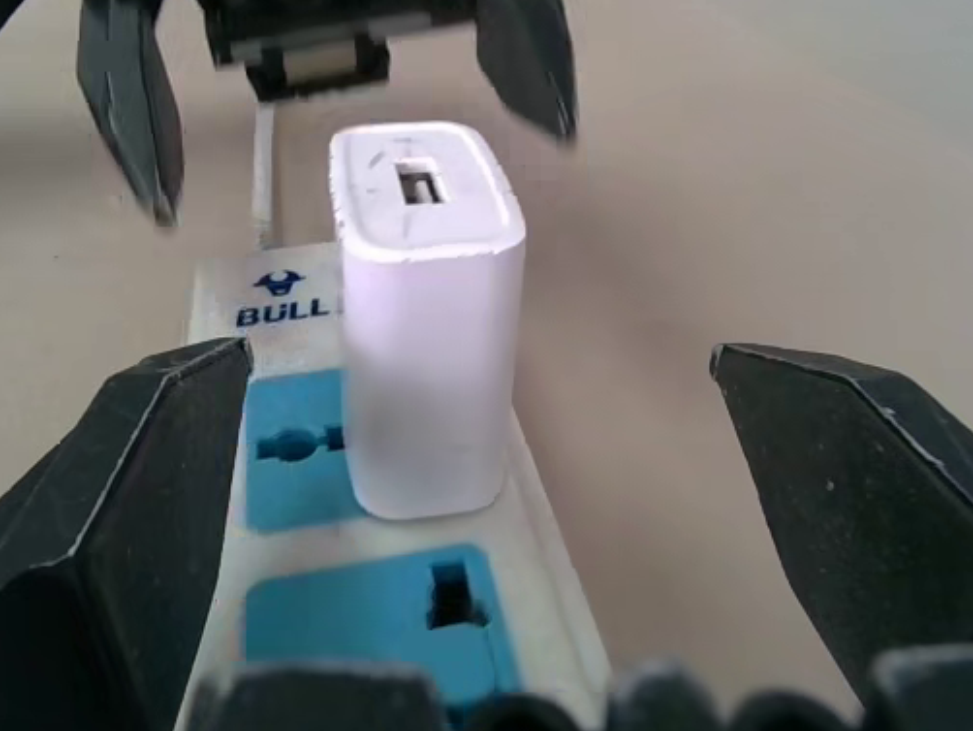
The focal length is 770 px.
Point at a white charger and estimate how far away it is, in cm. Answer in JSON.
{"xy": [425, 206], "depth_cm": 10.1}
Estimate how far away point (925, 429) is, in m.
0.068
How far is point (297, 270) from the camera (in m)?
0.167
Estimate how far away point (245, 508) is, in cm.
11.9
